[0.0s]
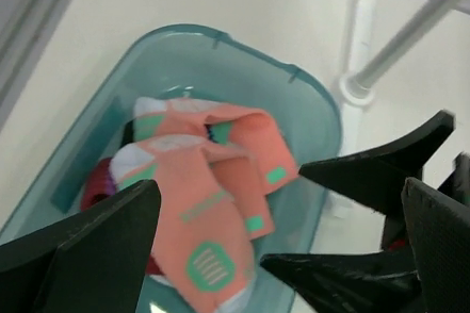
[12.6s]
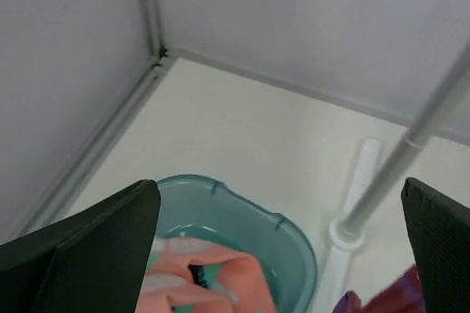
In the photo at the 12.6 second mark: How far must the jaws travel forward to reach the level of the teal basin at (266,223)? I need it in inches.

7 in

